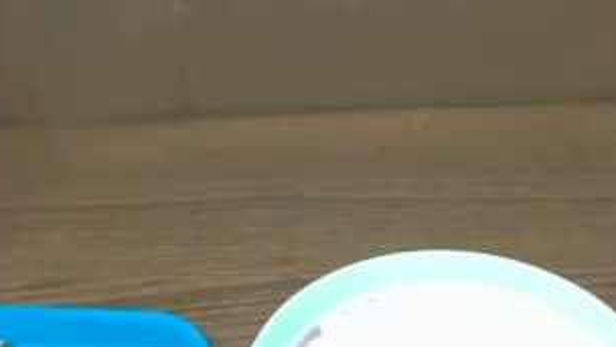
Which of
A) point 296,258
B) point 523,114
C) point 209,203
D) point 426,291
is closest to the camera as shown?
point 426,291

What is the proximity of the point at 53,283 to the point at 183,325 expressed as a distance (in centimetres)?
12.4

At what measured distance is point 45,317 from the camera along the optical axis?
15.12 inches

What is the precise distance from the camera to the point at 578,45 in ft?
1.94

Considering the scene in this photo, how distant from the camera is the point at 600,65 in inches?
23.59

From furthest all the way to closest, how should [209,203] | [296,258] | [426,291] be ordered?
[209,203]
[296,258]
[426,291]

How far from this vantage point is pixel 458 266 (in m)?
0.37

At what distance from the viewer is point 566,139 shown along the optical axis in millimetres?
548

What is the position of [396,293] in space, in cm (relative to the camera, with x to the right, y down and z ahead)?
(4.9, 6.6, 36.6)

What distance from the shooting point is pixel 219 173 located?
1.793 ft

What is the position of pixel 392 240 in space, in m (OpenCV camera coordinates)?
(0.057, 0.044, 0.442)

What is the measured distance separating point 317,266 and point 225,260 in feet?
0.20

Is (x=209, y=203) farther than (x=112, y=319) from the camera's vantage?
Yes

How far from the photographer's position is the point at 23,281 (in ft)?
1.44

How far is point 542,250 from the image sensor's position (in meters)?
0.42

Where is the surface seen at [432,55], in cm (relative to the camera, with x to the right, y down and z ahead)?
(11.7, -11.0, 60.8)

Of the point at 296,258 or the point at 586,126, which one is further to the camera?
the point at 586,126

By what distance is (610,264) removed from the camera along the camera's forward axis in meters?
0.40

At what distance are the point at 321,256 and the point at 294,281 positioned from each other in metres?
0.03

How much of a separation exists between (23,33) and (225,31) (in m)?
0.20

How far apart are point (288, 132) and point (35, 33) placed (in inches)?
10.31

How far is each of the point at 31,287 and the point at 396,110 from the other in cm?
35.4

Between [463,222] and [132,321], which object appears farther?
[463,222]
